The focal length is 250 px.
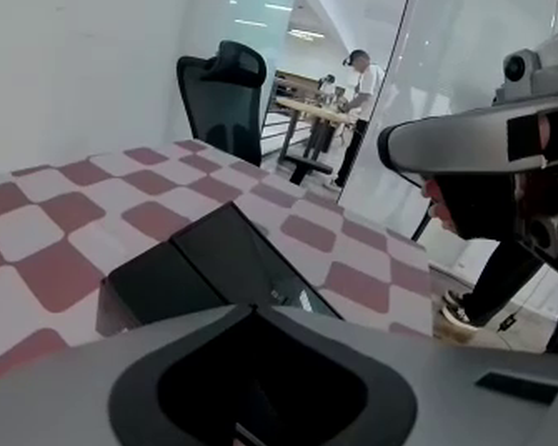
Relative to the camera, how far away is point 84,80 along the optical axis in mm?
682

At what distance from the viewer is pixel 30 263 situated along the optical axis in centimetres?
18.0

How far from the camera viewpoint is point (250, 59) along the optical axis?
94.4 centimetres

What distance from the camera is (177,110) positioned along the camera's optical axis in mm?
1215

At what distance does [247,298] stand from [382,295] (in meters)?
0.227

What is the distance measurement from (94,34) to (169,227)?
35.99 inches

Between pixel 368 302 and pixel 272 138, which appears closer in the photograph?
pixel 368 302

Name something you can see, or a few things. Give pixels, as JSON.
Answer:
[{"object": "glass wall", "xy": [450, 69]}, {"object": "person", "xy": [365, 87]}]

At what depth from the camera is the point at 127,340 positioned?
0.073m

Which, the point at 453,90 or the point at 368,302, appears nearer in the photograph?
the point at 368,302

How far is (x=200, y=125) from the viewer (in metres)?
0.905

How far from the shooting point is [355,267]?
1.161ft

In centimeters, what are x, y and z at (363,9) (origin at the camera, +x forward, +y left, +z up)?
(181.6, -86.7, 197.4)

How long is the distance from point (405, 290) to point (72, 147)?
1157 millimetres

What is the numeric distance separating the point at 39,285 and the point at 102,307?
0.372ft

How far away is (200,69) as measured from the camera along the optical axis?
32.49 inches

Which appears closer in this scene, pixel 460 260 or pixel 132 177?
pixel 132 177

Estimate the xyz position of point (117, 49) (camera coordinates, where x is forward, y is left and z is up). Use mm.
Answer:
(724, 639, 678)
